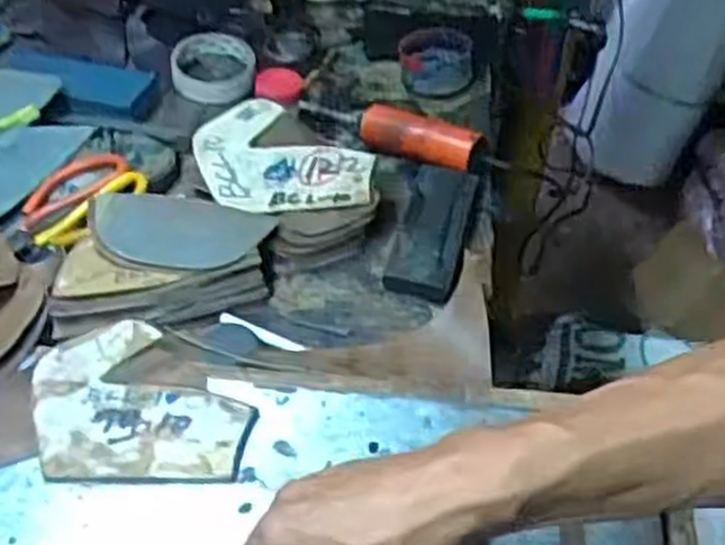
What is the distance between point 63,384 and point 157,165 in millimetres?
245

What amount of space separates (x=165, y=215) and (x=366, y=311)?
17.0 centimetres

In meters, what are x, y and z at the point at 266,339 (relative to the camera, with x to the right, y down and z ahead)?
(-0.067, 0.047, 0.619)

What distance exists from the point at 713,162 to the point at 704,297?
1.327 feet

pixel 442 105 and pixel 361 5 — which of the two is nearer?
pixel 442 105

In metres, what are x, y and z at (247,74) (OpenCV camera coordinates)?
(-0.117, -0.202, 0.899)

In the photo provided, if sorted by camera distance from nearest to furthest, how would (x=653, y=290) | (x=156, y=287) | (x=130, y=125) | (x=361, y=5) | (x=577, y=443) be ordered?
1. (x=577, y=443)
2. (x=156, y=287)
3. (x=130, y=125)
4. (x=361, y=5)
5. (x=653, y=290)

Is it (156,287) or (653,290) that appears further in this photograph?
(653,290)

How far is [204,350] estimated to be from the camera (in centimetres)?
59.1

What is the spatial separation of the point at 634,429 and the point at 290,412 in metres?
0.24

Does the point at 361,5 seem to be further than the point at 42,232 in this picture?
Yes

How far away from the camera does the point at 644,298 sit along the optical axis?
1.67m

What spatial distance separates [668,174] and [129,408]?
196.9 cm

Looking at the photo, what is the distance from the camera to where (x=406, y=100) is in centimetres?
91.1

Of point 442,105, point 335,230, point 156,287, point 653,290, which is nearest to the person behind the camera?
point 156,287

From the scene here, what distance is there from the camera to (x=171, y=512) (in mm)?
501

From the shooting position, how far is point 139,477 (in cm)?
51.4

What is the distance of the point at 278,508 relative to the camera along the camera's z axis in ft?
1.33

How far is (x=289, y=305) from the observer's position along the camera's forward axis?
65.8 centimetres

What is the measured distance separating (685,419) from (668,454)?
0.62 inches

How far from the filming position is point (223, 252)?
643 millimetres

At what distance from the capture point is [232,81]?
89.3cm

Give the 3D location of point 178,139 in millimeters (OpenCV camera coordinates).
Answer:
(-166, -119, 791)
